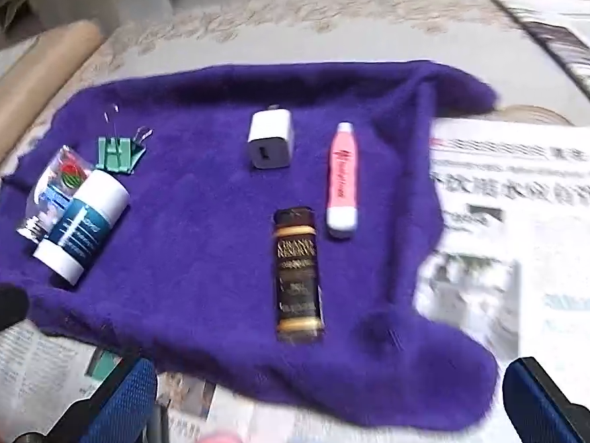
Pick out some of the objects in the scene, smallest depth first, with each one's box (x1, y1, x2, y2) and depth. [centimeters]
1. black and gold bottle: [274, 207, 323, 343], 19.4 cm
2. white plastic cap: [34, 239, 84, 285], 21.3 cm
3. white plastic cap: [326, 206, 357, 238], 21.9 cm
4. pink tube: [326, 122, 358, 238], 22.2 cm
5. white plastic cap: [73, 170, 129, 226], 23.8 cm
6. white power adapter: [247, 107, 294, 170], 24.4 cm
7. clear plastic packet: [17, 146, 94, 243], 25.6 cm
8. green binder clip: [97, 128, 152, 174], 28.6 cm

